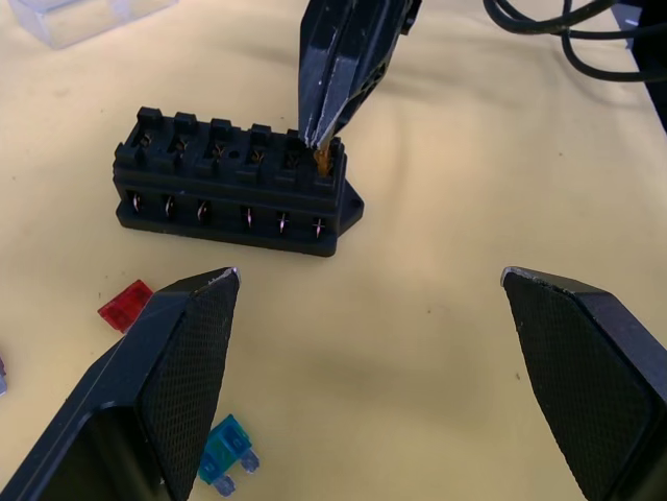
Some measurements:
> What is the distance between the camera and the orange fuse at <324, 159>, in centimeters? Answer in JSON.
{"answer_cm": 16.2}
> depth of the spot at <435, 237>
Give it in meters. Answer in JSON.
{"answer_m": 0.194}
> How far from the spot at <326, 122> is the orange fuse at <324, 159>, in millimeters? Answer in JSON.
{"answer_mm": 21}
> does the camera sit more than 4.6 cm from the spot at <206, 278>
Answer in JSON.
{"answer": true}
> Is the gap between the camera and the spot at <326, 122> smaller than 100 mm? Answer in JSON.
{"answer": false}
